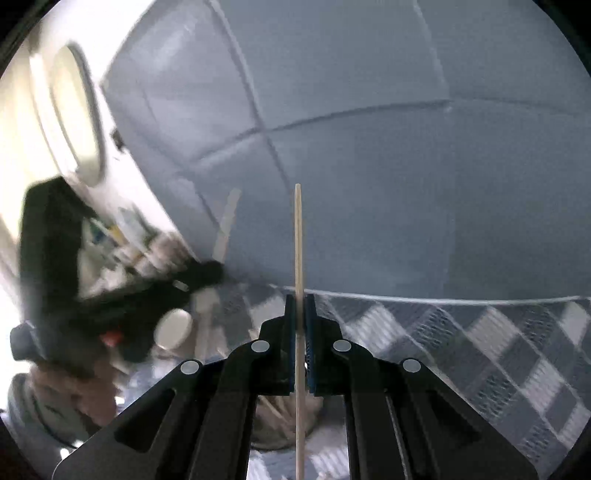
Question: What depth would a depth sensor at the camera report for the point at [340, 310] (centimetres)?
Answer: It's roughly 39.8cm from the lens.

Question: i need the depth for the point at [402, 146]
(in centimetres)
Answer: Approximately 19.6cm.

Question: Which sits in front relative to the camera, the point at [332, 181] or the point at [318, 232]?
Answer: The point at [332, 181] is the nearer one.

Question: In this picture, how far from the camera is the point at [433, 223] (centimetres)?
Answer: 23.7cm.

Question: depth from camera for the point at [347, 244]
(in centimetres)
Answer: Approximately 32.4cm.

